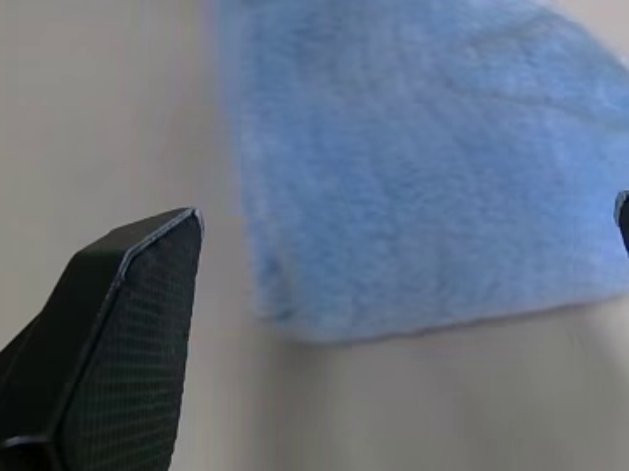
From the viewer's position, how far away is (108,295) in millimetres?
71

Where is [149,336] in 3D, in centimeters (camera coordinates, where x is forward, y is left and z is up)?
(8.0, 1.9, -1.1)

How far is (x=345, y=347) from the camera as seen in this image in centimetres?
14.9

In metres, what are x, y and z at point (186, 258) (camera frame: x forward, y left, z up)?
(0.097, 0.018, -0.003)

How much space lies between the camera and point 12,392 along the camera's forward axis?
0.062m

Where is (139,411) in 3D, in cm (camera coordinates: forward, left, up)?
(7.5, 1.9, -1.9)

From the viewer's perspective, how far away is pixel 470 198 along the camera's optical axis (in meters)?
0.163

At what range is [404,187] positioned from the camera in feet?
0.528

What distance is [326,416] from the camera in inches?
5.68

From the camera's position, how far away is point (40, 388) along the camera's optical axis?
62mm

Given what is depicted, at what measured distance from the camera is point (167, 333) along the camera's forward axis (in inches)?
3.38

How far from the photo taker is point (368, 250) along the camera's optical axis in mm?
155

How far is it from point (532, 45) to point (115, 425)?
0.543 ft
